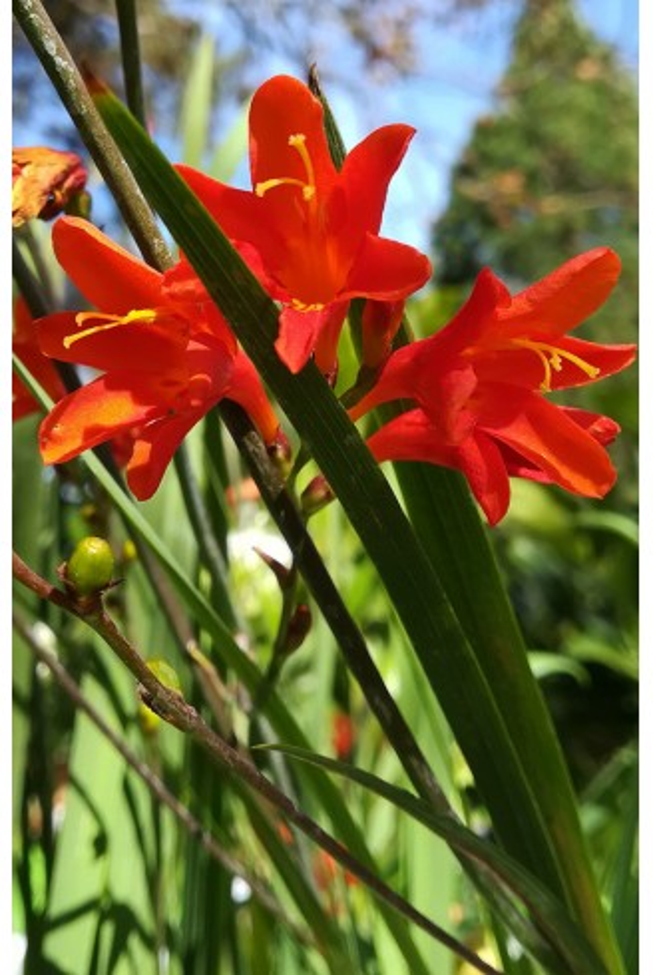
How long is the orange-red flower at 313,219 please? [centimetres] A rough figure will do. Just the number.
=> 5
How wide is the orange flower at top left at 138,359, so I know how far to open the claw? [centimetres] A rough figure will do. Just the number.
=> 4
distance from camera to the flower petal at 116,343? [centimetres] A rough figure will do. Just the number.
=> 31
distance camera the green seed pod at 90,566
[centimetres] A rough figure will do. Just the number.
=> 29
